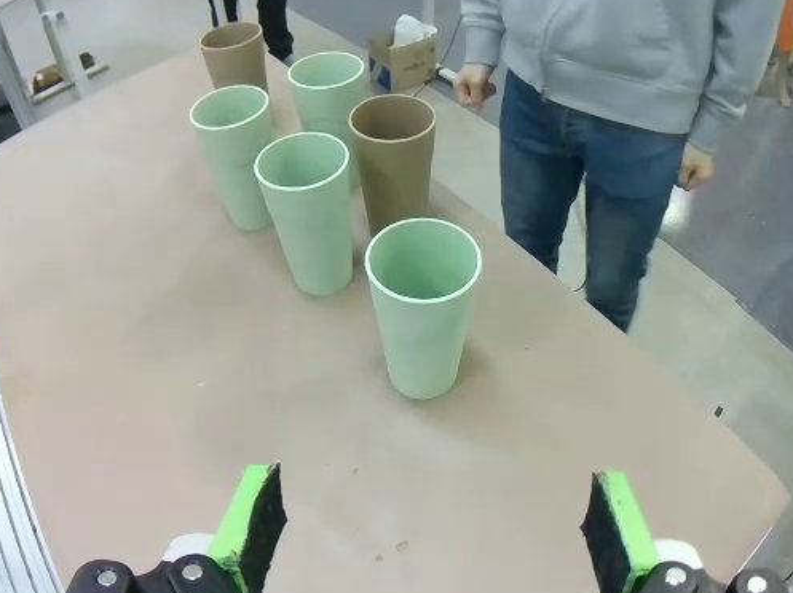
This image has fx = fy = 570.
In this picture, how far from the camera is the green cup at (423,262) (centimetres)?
The depth is 48cm.
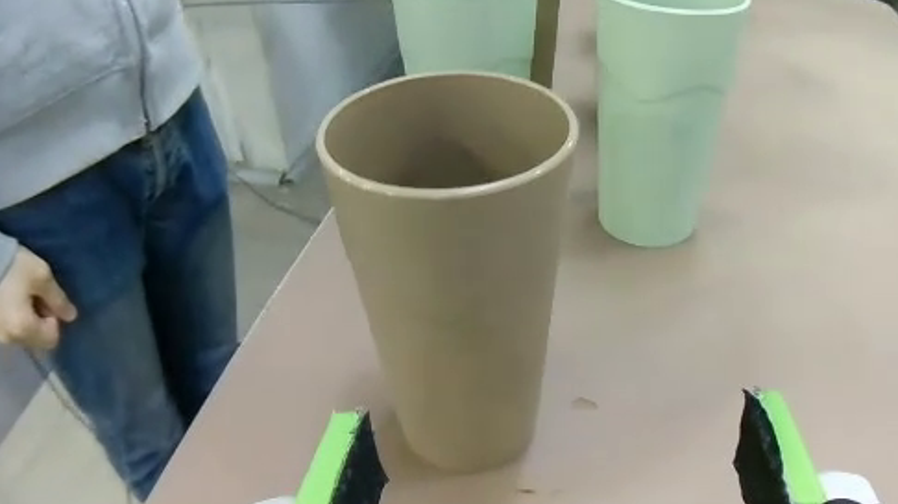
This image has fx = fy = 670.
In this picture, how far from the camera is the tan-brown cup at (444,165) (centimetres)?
The depth is 27cm.
